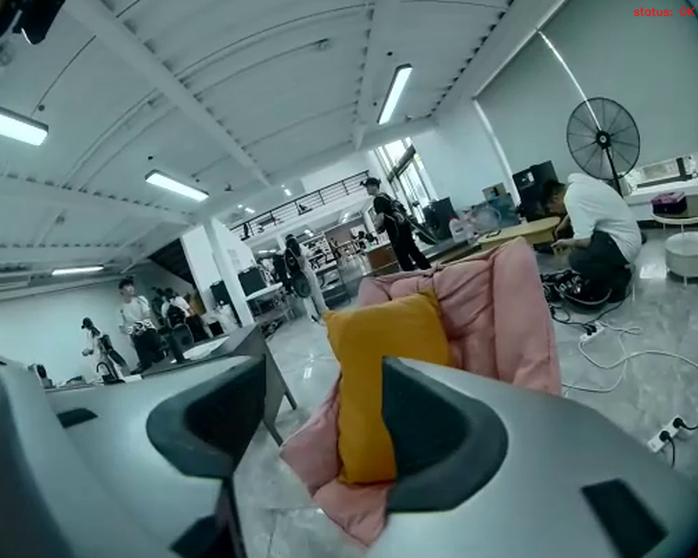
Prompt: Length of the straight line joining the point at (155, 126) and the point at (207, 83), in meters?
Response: 0.72

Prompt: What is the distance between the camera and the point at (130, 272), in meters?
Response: 3.20

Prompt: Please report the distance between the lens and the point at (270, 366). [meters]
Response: 1.41

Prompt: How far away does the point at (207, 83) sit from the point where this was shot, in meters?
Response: 1.14

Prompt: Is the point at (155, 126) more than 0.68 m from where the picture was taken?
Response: Yes.

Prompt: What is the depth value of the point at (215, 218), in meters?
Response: 3.77

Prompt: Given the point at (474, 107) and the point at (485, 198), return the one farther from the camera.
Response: point at (485, 198)

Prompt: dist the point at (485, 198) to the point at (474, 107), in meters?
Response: 1.71

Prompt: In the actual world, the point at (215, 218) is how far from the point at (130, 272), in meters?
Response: 2.42

